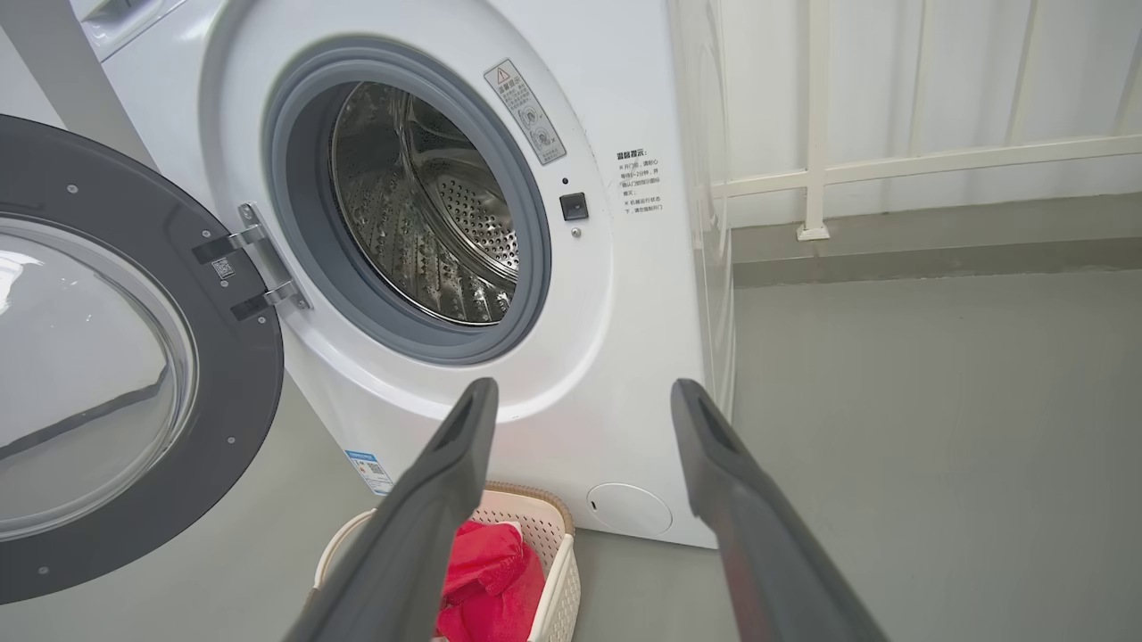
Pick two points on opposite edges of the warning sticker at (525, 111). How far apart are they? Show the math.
Real span ≈ 8.1 cm
Edge pixels: (496, 66), (557, 159)
Span in pixels = √((557 - 496)² + (159 - 66)²) = 111 px
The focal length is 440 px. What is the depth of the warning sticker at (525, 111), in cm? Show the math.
Depth = focal length × real span / span in pixels = 440 × 8.1 / 111 = 32.1 cm
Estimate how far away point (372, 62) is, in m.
0.349
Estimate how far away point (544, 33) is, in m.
0.287
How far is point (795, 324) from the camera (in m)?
0.890
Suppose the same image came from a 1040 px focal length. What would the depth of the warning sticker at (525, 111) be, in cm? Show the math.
Depth = focal length × real span / span in pixels = 1040 × 8.1 / 111 = 75.9 cm
